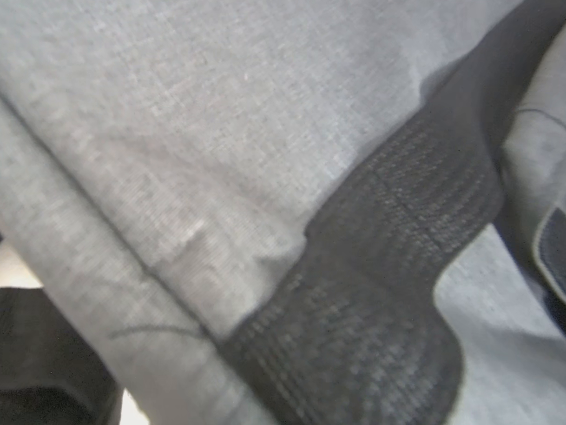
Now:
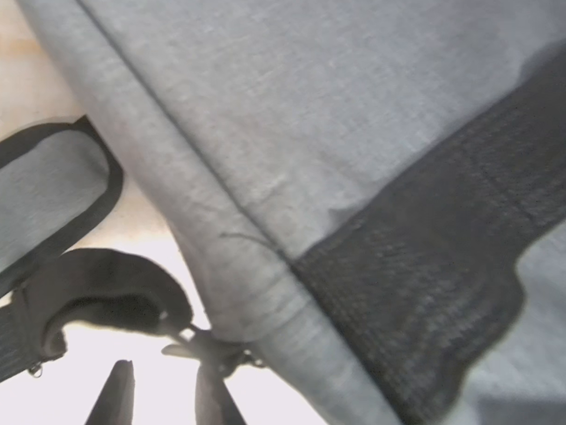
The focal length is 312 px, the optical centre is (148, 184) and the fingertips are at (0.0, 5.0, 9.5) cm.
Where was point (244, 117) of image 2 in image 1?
[148, 140]
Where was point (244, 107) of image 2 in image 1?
[147, 127]
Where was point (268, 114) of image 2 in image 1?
[177, 137]
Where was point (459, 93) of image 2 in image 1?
[370, 113]
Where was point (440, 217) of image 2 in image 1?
[363, 254]
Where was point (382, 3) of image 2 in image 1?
[294, 11]
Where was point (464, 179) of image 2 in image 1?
[380, 207]
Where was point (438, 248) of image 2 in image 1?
[382, 302]
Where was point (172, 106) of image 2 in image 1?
[40, 128]
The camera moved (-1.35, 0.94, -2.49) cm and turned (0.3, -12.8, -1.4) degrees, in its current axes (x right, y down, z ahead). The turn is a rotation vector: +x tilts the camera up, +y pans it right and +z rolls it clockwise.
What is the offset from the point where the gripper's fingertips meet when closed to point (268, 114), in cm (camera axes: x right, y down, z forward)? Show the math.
In image 1: (177, 137)
Lens distortion: small, but non-square pixels can throw off triangulation
Depth by eye ≈ 8.6 cm
Right of the camera = (x - centre x) × depth / focal length = (268 - 148) × 8.6 / 312 = 3.3 cm
Down from the camera = (y - centre y) × depth / focal length = (114 - 184) × 8.6 / 312 = -1.9 cm
From the fingertips = (right, down, depth) - fingertips = (3.3, -1.9, 8.6) - (0.0, 5.0, 9.5) = (3.3, -6.9, -0.9) cm
Would the fingertips close on that exact spot? no
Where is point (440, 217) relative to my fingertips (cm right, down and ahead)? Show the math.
In image 1: (363, 254)
Lens distortion: small
With the camera's turn undone = (363, 254) rotated by (-0.3, 12.8, 1.4) degrees = (485, 278)
Parallax in y = 278 - 217 = 61 px
Pixels from centre = 278 - 184 = 94 px
Depth = (focal length × move down - pixels from centre × move ahead) / parallax = (312 × 0.94 - 94 × (-2.49)) / 61 = (293.28 - (-234.06)) / 61 = 527.34 / 61 = 8.6 cm
Right of the camera = (x - centre x) × depth / focal length = (440 - 148) × 8.6 / 312 = 8.0 cm
Down from the camera = (y - centre y) × depth / focal length = (217 - 184) × 8.6 / 312 = 0.9 cm
From the fingertips = (right, down, depth) - fingertips = (8.0, 0.9, 8.6) - (0.0, 5.0, 9.5) = (8.0, -4.1, -0.9) cm
Would the fingertips close on that exact spot? no
